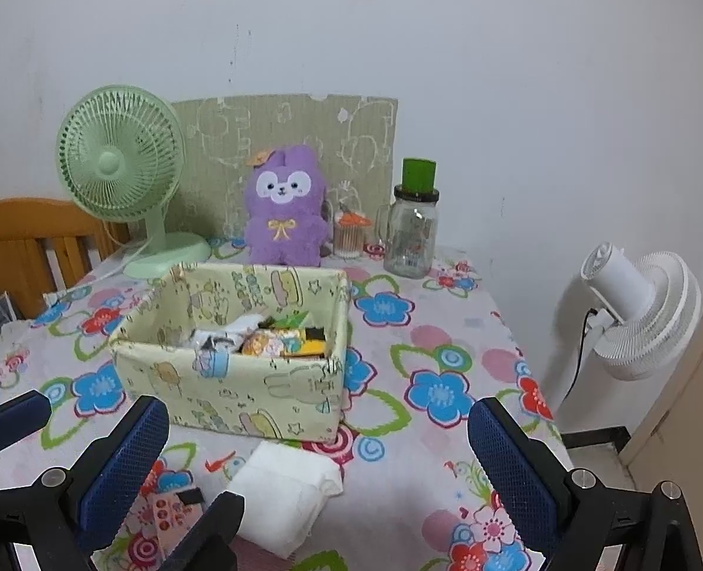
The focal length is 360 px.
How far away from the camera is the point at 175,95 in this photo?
0.571 m

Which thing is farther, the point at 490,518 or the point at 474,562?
the point at 490,518

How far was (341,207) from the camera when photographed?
655 mm

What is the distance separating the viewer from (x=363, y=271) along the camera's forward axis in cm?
60.7

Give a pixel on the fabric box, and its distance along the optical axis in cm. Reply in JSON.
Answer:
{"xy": [232, 377], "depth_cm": 25.5}

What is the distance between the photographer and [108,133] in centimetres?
39.1

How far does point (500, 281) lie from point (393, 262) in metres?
0.308

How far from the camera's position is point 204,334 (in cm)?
41.2

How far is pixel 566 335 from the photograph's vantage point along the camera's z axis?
823 mm

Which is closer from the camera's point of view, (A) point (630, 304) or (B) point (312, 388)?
(B) point (312, 388)

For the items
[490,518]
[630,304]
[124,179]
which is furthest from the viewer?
[630,304]

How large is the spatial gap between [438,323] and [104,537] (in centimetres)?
46.1

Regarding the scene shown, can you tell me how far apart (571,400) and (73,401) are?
1.242m

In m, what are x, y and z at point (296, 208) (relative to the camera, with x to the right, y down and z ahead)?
(-0.087, -0.123, 0.570)

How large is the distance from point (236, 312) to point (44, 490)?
357 millimetres

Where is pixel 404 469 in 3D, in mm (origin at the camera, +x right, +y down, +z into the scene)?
(48, 157, 283)

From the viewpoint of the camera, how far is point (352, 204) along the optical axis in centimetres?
68.4

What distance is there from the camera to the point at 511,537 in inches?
8.60
